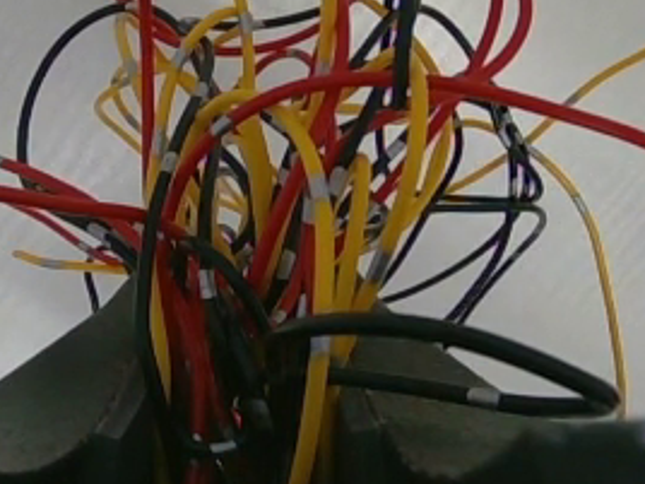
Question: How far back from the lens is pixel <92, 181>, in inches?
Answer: 9.8in.

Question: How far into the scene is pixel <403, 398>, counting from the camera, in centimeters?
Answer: 8.4cm.

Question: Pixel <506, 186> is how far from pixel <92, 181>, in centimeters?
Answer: 11.5cm.

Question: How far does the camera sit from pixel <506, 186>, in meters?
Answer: 0.270m.

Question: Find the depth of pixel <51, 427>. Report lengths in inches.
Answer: 2.9in.

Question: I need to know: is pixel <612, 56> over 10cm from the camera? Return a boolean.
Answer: True

